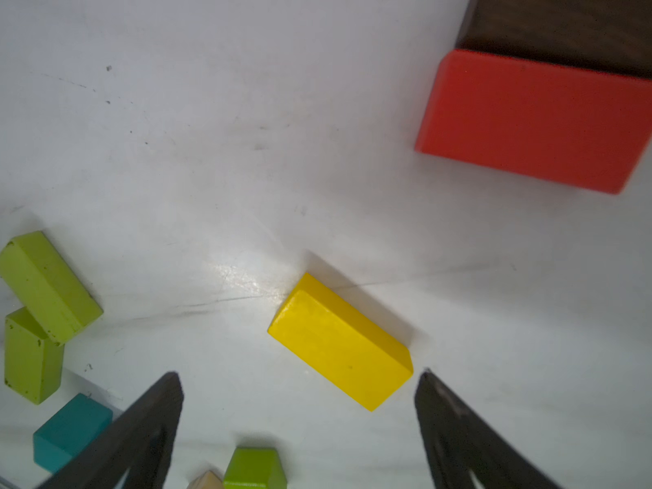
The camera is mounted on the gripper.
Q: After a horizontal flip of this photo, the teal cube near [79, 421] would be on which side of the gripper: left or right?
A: Right
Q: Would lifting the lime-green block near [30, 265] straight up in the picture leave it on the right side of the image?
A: No
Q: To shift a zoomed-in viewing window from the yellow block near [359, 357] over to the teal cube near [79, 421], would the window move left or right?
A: Left
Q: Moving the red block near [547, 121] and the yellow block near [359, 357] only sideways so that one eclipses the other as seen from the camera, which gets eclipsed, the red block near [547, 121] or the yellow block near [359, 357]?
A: The yellow block
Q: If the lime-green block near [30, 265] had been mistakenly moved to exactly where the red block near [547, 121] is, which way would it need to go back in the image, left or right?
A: Left
